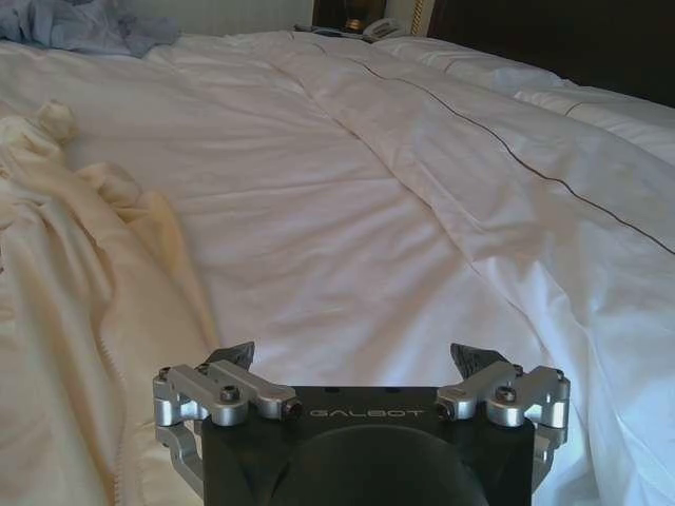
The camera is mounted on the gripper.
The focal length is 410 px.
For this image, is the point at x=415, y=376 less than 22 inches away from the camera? Yes.
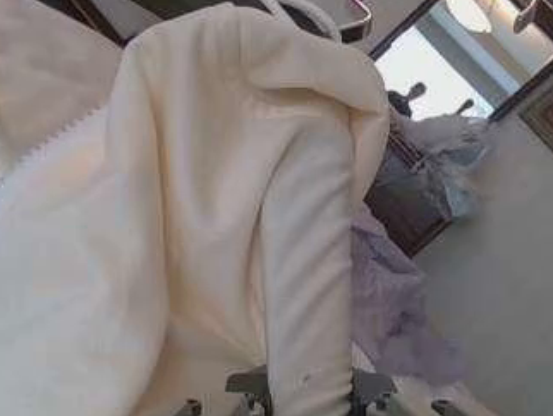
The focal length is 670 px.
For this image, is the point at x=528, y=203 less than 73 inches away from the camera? No.
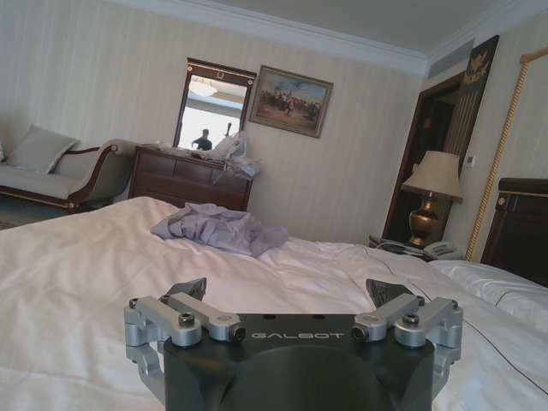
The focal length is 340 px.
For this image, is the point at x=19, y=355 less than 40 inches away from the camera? Yes.
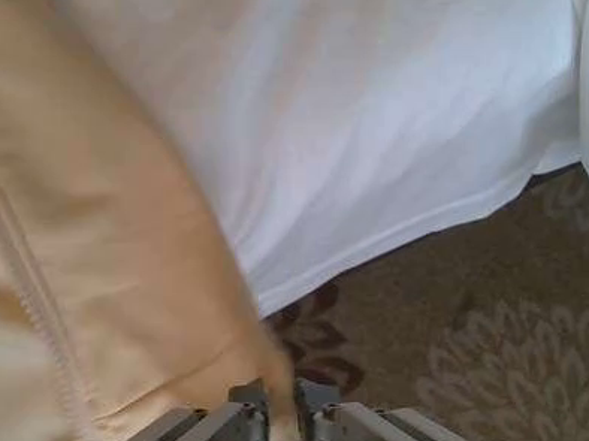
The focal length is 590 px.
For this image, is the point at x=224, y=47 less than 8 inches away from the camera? No.
